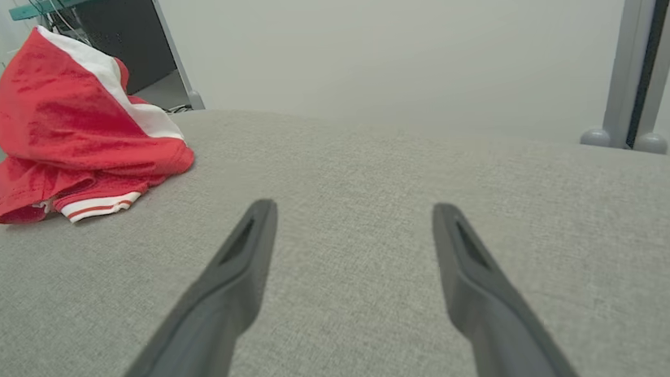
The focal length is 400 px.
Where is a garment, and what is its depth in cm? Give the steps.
Location: (68, 129)
Edges: (61, 214), (120, 60)
Size in pixels = √((120 - 61)² + (214 - 60)²) = 165 px
Physical size ≈ 15.2 cm
Distance from the camera = focal length × physical size / size in pixels = 400 × 15.2 / 165 = 36.8 cm
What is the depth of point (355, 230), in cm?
26.6
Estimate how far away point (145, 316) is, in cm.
23.4
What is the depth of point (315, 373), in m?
0.18
